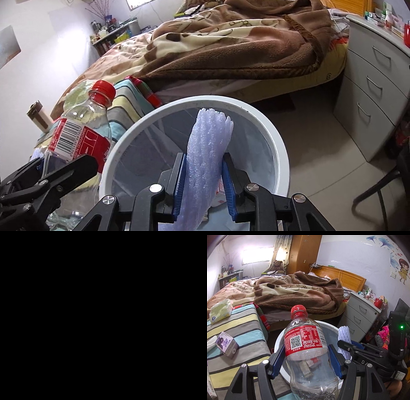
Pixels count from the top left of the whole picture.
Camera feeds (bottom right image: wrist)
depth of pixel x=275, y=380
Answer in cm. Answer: 11.7 cm
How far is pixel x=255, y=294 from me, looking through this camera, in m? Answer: 0.513 m
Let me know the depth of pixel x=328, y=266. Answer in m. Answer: 1.448 m
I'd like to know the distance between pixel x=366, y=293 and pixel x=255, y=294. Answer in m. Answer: 1.325 m
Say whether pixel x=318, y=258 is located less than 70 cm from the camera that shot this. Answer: No
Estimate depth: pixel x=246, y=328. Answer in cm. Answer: 20.7 cm
